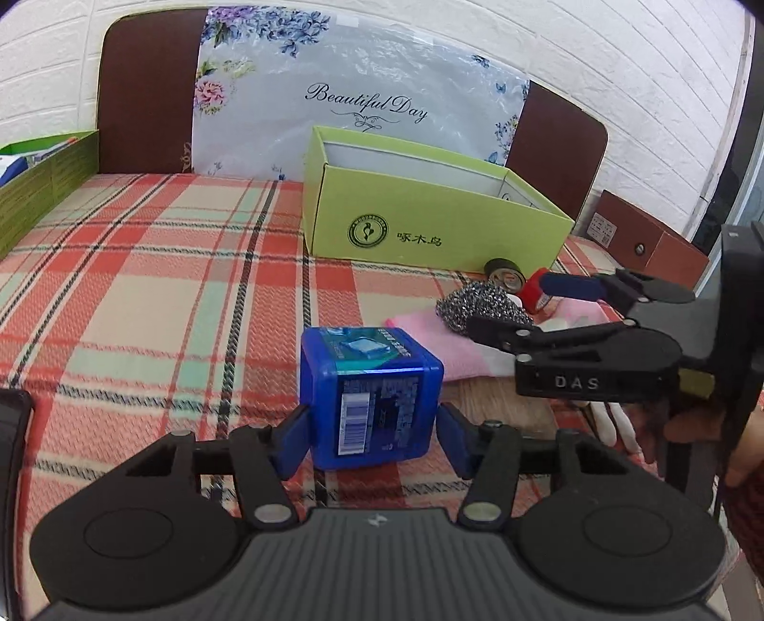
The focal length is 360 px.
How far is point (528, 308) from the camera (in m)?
0.33
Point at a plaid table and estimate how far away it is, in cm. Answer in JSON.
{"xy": [142, 295], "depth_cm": 22.3}
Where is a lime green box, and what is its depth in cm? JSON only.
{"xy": [429, 224], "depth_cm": 31.2}
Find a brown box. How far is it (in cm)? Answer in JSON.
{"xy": [650, 238], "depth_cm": 48.2}
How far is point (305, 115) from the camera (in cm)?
41.8
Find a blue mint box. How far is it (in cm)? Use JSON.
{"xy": [369, 396], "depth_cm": 12.9}
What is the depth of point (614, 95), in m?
0.46
